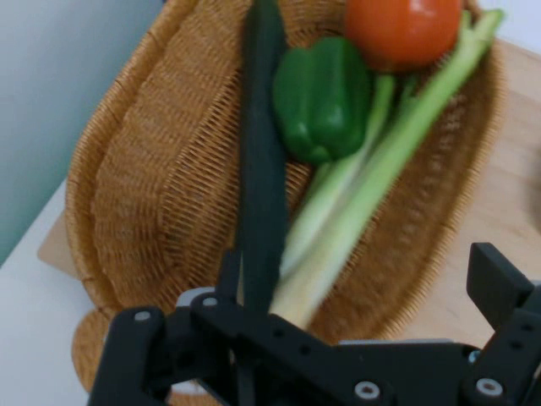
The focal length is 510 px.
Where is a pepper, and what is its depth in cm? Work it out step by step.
Location: (322, 97)
Edges: (309, 48), (340, 157)
Span in the image = sqrt((340 - 309)**2 + (157 - 48)**2) = 113 px
Physical span ~ 8.4 cm
Distance = focal length * physical span / span in the image = 510 * 8.4 / 113 = 37.9 cm
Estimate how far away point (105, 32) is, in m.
0.63
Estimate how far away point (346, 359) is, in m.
0.10
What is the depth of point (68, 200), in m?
0.35
